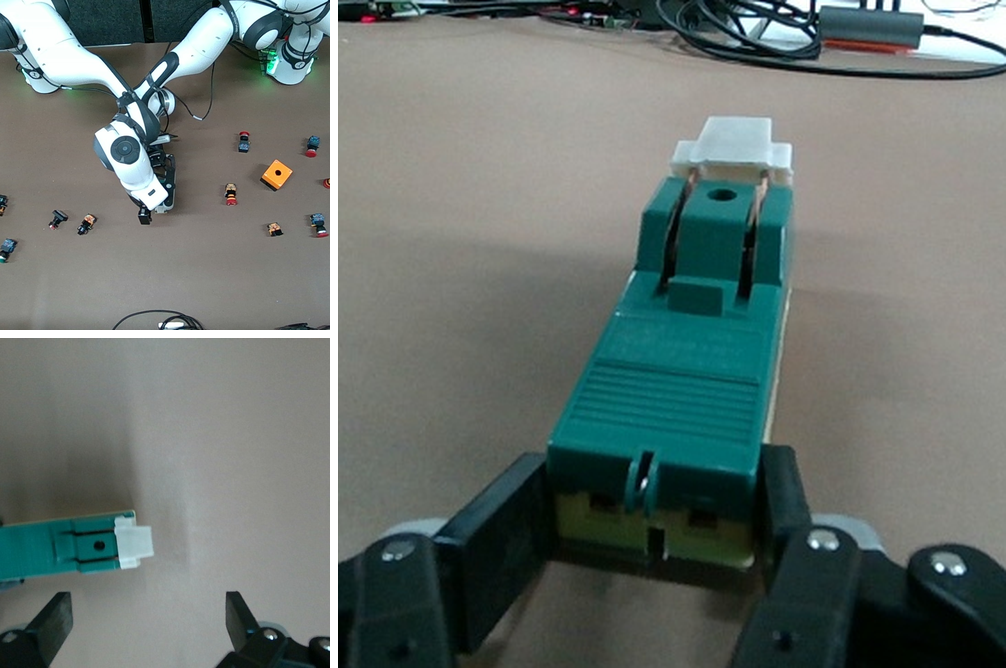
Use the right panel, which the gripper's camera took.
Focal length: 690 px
Is the load switch at pixel (684, 355)'s width under 2 cm? Reply YES or NO. -> NO
Depth to the load switch at pixel (684, 355), please. -> Roughly 16.3 cm
